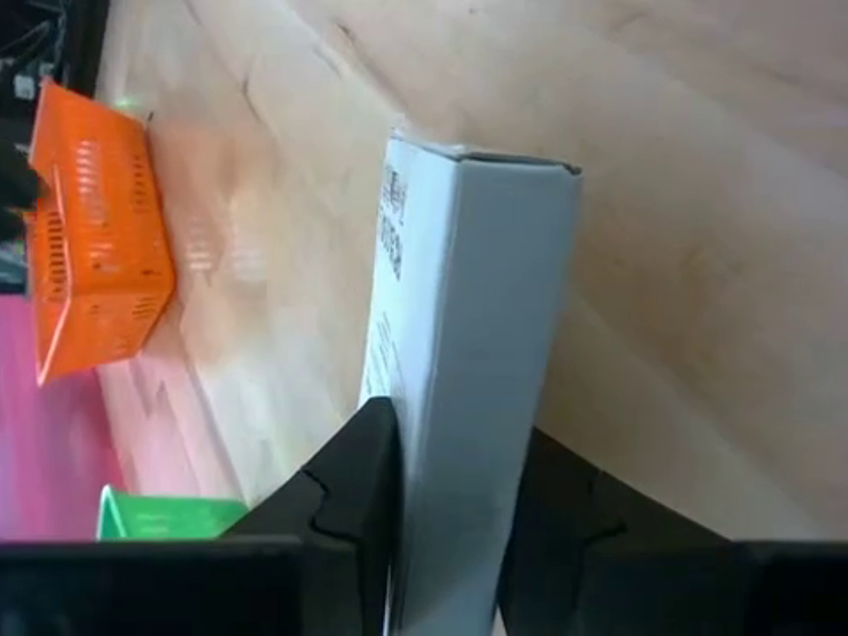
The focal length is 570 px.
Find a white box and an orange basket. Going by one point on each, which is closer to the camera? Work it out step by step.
White box: at (476, 205), depth ~ 6.1 cm
Orange basket: at (103, 274), depth ~ 29.0 cm
Depths: 6.1 < 29.0
Closer to the camera: white box
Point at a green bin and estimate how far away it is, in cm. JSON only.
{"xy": [138, 518], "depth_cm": 21.5}
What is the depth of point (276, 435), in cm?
23.1
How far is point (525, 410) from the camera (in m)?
0.070
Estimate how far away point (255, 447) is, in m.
0.245
